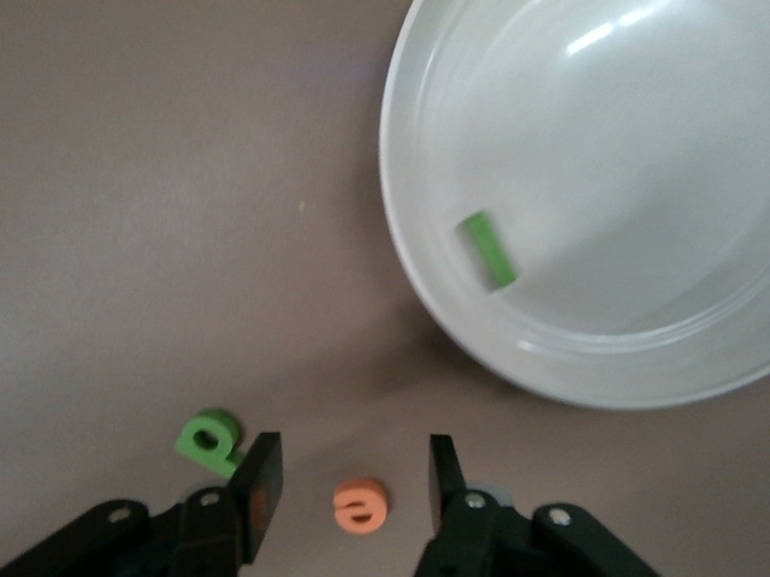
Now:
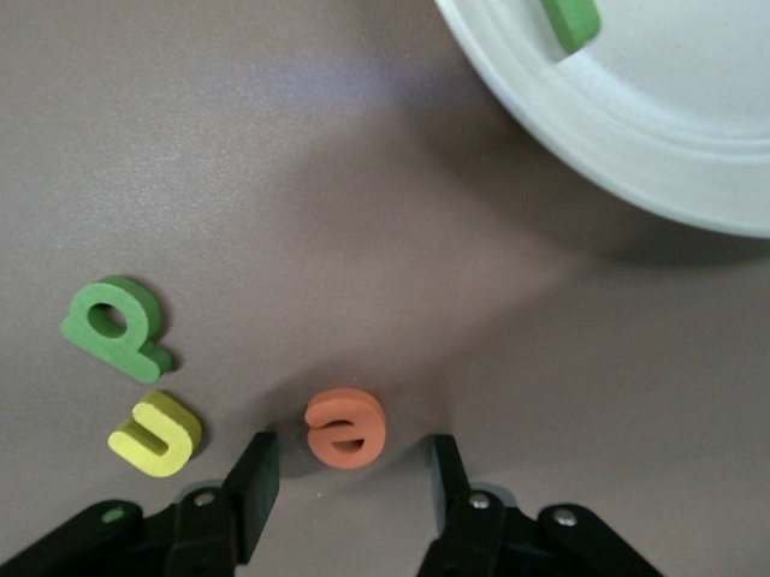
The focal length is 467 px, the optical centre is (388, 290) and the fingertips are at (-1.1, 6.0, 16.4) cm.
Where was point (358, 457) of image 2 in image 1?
[367, 526]
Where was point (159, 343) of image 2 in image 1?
[237, 450]
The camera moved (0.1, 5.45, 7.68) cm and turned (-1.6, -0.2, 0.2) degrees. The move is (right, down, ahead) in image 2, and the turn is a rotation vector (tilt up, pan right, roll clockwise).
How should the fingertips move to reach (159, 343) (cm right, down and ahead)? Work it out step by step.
Same point in image 1: (237, 450)
Lens distortion: small
Corrected for the turn = (237, 450) rotated by (1.6, 0.2, -0.2) degrees = (241, 436)
Shift in y = 436 - 343 = 93 px
Pixels from centre = 436 - 290 = 146 px
Depth = (focal length × move down - pixels from centre × move ahead) / shift = (467 × 5.45 - 146 × 7.68) / 93 = (2545.15 - 1121.28) / 93 = 1423.87 / 93 = 15.3 cm
Right of the camera = (x - centre x) × depth / focal length = (159 - 388) × 15.3 / 467 = -7.5 cm
Down from the camera = (y - centre y) × depth / focal length = (343 - 290) × 15.3 / 467 = 1.7 cm
Offset = (right, down, depth) - fingertips = (-7.5, 1.7, 15.3) - (-1.1, 6.0, 16.4) = (-6.4, -4.3, -1.1) cm
Between the fingers? no
